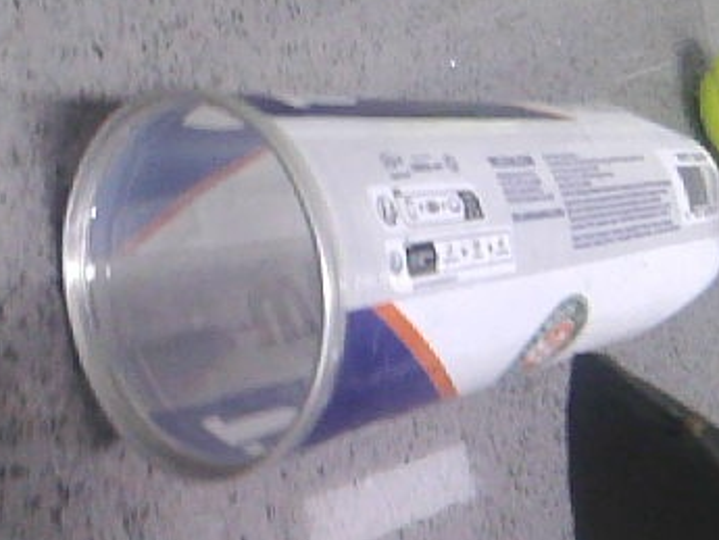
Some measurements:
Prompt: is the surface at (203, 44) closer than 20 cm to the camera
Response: No

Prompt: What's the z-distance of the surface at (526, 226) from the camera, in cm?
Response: 22.5 cm

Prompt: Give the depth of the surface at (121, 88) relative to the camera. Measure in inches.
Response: 9.4 in

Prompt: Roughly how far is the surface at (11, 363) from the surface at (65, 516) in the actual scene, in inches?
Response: 1.3 in

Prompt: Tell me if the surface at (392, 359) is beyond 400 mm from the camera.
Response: No

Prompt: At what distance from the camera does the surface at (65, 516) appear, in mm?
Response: 207 mm

